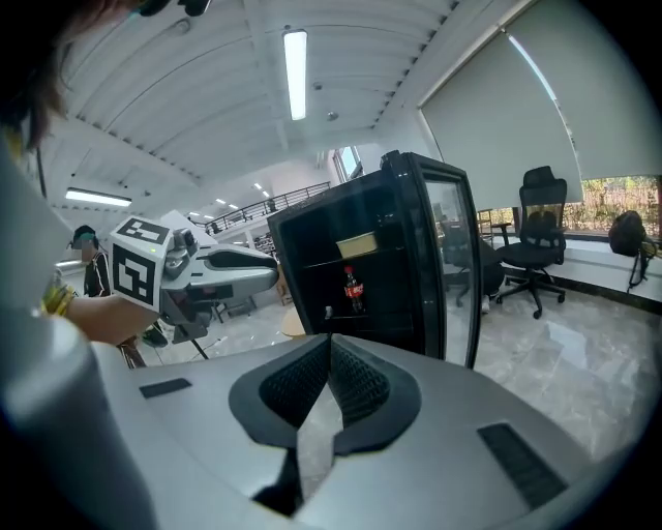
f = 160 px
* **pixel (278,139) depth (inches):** 82
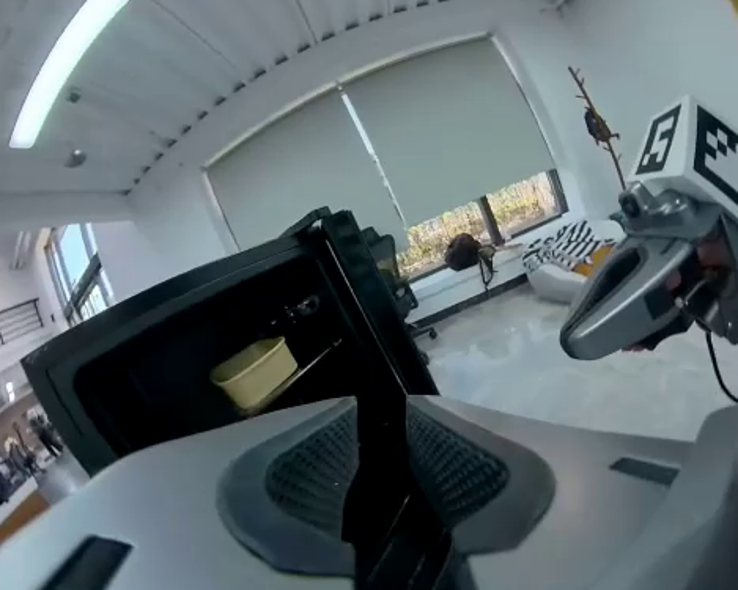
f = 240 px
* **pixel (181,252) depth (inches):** 86
